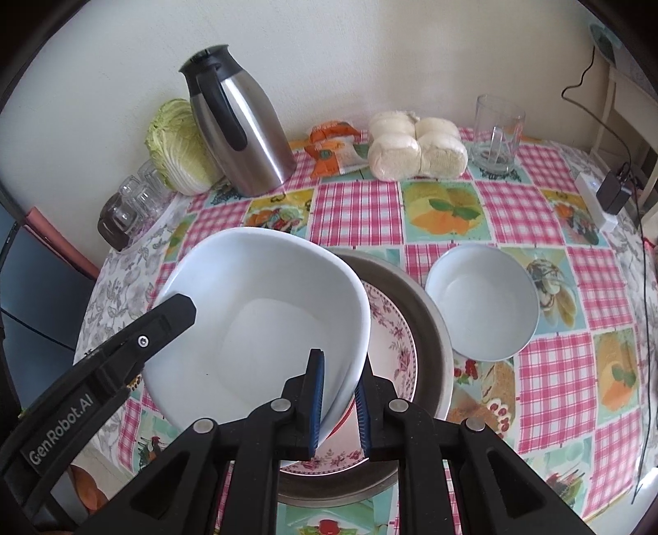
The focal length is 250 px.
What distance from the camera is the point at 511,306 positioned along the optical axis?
202 millimetres

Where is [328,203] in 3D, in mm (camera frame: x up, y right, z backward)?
(126, -7, -353)

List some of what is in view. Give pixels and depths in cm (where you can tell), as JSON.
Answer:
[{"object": "glass pitcher", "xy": [498, 136]}, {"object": "orange snack packet", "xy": [333, 144], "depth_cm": 35.8}, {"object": "metal basin", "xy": [432, 342], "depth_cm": 18.5}, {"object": "steel thermos jug", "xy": [239, 124]}, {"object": "cabbage", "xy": [177, 144], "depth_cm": 32.4}, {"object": "floral plate", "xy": [391, 329], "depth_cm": 21.2}]

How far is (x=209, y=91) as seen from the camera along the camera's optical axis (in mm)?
204

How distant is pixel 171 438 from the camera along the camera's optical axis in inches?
9.59

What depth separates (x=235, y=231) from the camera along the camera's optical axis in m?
0.123

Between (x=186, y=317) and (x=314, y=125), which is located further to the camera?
(x=314, y=125)

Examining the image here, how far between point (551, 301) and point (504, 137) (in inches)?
9.01

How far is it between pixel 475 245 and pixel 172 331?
25.3 centimetres

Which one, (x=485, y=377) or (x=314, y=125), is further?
(x=314, y=125)

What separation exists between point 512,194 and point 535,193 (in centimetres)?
5.3

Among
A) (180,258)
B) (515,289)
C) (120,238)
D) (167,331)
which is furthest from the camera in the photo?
(120,238)

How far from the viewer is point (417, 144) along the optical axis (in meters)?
0.289

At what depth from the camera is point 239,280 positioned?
0.478 feet

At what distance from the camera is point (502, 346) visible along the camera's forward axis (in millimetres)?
185

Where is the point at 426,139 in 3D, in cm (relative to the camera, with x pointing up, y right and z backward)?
(20.8, 12.8, -28.6)

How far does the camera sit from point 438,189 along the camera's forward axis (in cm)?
32.3

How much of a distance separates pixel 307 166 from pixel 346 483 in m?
0.461
